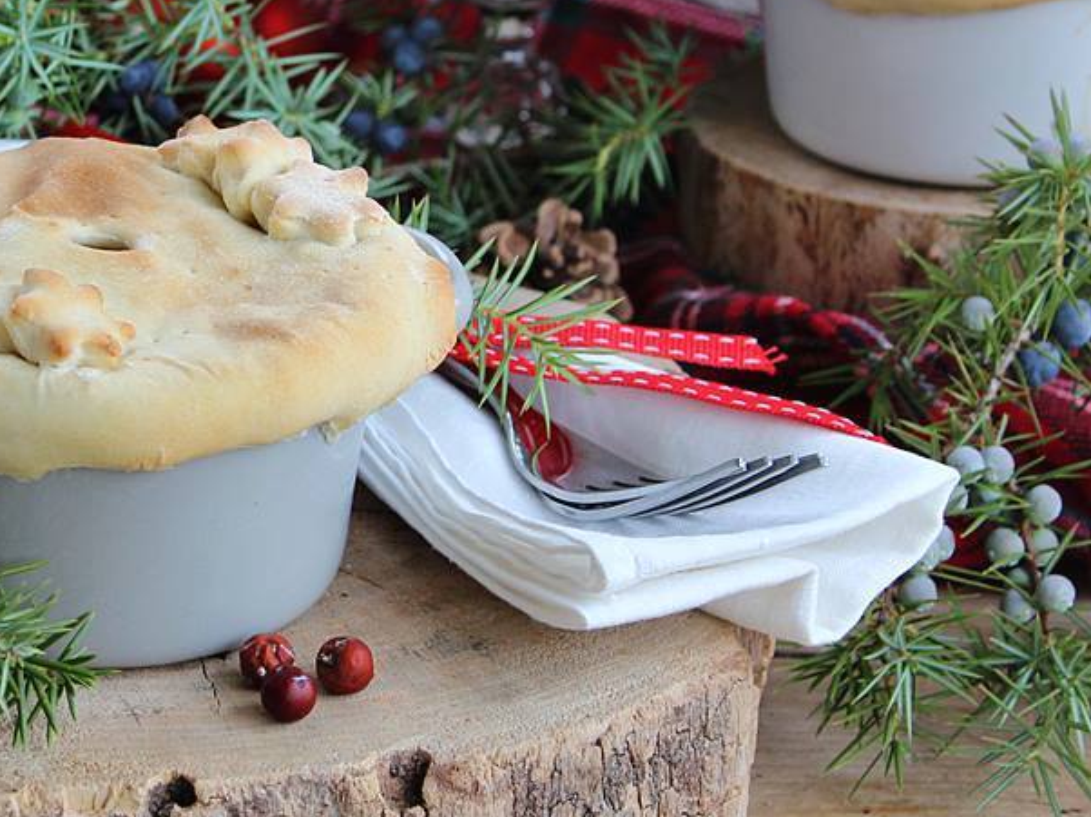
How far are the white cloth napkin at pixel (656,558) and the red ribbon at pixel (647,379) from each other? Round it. About 7 centimetres.
